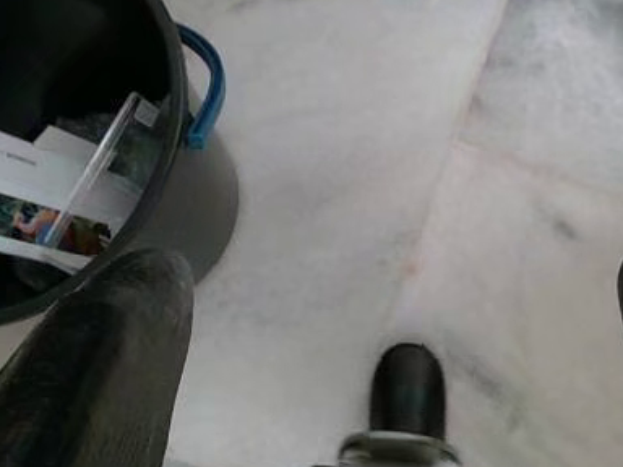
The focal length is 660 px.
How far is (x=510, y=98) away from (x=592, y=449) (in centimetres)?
34.6

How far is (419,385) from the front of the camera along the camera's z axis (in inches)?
23.63

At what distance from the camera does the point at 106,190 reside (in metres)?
0.599

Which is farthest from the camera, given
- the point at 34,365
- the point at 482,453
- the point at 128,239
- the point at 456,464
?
the point at 482,453

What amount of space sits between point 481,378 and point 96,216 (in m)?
0.388

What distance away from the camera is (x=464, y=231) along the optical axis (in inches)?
25.52

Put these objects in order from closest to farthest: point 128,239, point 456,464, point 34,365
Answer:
1. point 34,365
2. point 456,464
3. point 128,239

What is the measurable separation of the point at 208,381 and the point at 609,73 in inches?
20.06

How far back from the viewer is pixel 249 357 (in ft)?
2.192

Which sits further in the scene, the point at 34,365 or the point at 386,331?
the point at 386,331

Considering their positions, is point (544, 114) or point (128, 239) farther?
point (544, 114)

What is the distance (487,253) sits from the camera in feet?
2.107

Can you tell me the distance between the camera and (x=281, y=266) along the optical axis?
67.2cm

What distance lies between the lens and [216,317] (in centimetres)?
67.8

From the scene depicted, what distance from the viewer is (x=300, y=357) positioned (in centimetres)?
65.9

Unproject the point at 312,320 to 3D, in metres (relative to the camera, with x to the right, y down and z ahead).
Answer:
(0.001, 0.086, 0.661)

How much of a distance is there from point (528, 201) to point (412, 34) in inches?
8.31

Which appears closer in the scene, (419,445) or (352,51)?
(419,445)

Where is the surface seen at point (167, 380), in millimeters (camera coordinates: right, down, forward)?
(-19, 19, 86)

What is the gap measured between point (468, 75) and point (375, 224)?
182 millimetres

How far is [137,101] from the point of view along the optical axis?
1.969ft

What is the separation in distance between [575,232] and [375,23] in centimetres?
29.7

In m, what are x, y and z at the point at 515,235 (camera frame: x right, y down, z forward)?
(0.199, 0.002, 0.641)
